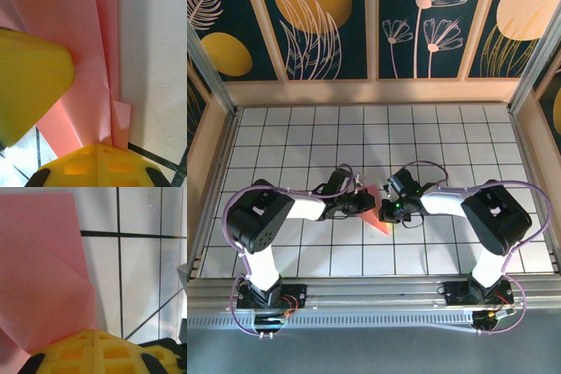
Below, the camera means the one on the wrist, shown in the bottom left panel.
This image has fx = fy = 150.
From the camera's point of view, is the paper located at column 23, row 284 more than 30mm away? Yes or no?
Yes.
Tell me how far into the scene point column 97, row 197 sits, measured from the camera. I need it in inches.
4.2in.
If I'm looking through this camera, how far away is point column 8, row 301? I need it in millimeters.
64mm.
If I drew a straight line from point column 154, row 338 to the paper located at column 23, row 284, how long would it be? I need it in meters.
0.204m.
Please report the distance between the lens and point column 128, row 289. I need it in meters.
0.150m.
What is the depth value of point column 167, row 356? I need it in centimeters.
11.2cm.
